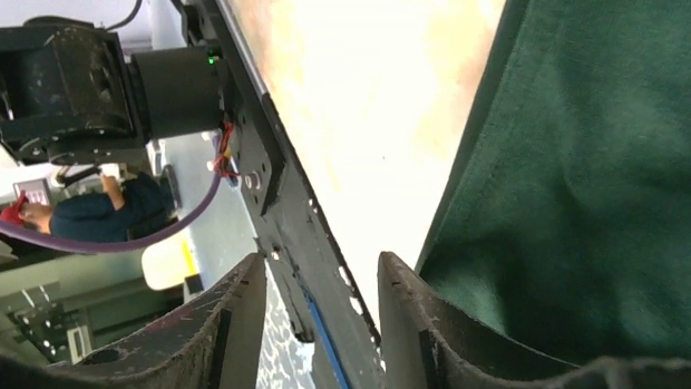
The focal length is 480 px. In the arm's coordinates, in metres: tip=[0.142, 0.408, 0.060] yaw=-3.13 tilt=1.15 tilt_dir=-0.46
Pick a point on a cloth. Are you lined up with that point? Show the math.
Cloth: at (617, 236)
Spot straight below the gripper: (437, 229)
Error right in the image ≈ 0.066 m
Error up in the image ≈ 0.035 m
Image right, in the arm's axes = (cos(yaw), sin(yaw)) = (cos(-3.13), sin(-3.13)) = (-1.000, -0.012)
Image up, in the arm's axes = (-sin(yaw), cos(yaw)) = (0.012, -1.000)
Move = error right × image right + error up × image up = 0.066 × (-1.000, -0.012) + 0.035 × (0.012, -1.000) = (-0.066, -0.036) m
Target = tip + move = (0.142, 0.408) + (-0.066, -0.036) = (0.076, 0.372) m
Distance to move = √((-0.066)² + (-0.036)²) = 0.075 m
Lined up (within 0.02 m)? 0.075 ≥ 0.02, so no
